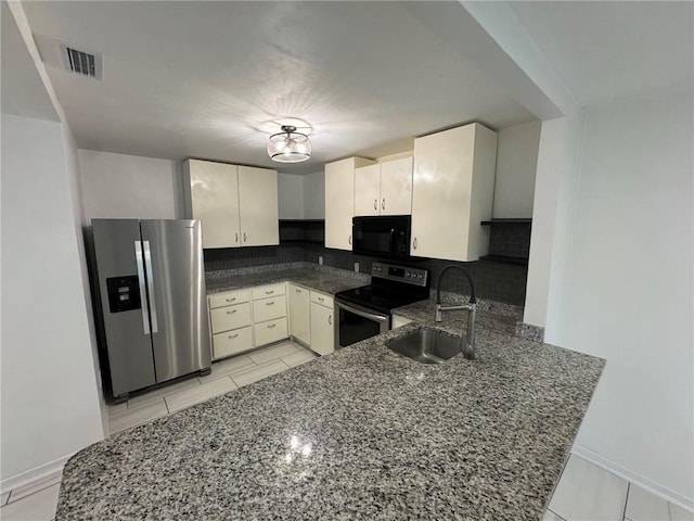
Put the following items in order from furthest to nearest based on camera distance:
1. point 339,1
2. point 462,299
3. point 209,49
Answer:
point 462,299 > point 209,49 > point 339,1

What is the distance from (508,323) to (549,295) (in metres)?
0.39

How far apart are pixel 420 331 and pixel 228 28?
1.88 meters

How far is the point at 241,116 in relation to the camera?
1874 millimetres

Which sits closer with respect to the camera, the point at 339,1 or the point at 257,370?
the point at 339,1

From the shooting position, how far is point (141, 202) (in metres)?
3.08

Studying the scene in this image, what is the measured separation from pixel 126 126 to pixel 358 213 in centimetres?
202

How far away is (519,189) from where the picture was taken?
81.9 inches

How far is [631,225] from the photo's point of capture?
5.41ft

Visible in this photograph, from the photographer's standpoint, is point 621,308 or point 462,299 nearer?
point 621,308

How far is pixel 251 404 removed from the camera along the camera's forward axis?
1.11 meters

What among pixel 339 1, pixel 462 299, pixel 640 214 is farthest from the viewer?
pixel 462 299

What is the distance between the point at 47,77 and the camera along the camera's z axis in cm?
134

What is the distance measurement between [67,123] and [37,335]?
1460mm

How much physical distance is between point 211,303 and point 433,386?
2625 mm

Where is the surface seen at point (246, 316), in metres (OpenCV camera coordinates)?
(-1.20, 0.67, 3.31)

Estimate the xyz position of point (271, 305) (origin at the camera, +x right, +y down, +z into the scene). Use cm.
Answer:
(-95, 57, 350)

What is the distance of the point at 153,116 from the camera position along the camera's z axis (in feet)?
6.22

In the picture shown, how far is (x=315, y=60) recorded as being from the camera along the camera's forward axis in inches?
48.8

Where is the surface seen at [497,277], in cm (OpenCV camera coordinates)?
(122, 14, 224)

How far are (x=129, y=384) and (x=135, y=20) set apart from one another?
281cm

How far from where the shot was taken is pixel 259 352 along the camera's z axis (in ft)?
11.5

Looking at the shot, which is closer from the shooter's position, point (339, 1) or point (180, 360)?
point (339, 1)
